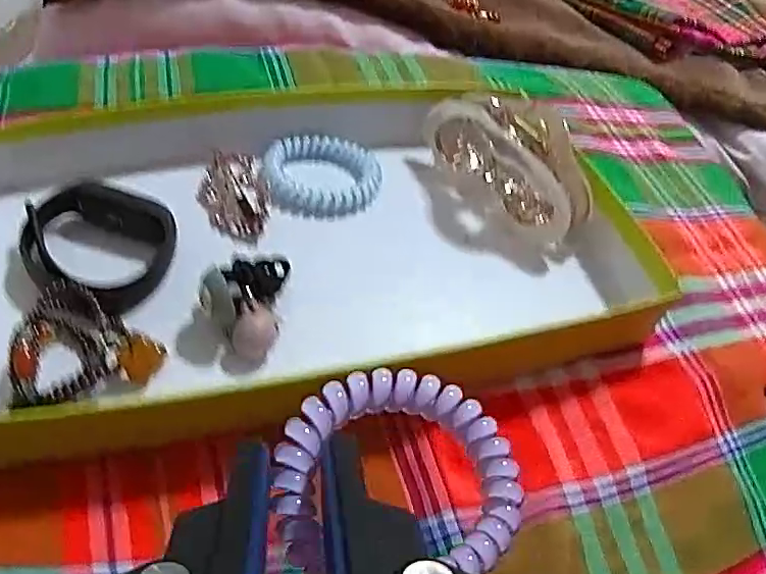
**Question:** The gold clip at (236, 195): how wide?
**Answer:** Approximately 3.3 cm

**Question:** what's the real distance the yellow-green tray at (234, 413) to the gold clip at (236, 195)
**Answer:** Approximately 11.4 cm

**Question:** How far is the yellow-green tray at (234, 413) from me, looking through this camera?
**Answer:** Approximately 19.1 cm

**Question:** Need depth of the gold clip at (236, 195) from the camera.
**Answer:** Approximately 27.2 cm

